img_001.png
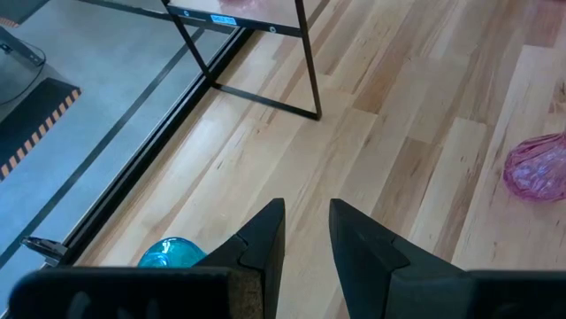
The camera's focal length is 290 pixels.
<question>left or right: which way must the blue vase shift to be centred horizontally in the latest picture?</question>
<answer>right</answer>
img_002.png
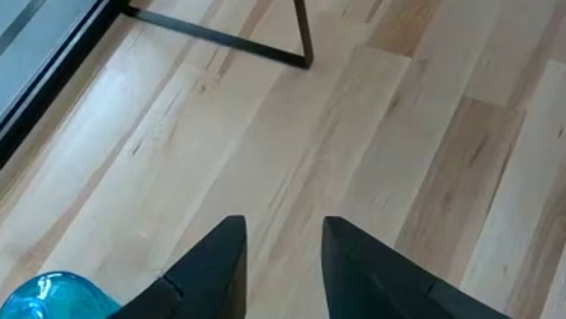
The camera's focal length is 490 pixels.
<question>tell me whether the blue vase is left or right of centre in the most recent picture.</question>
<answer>left</answer>
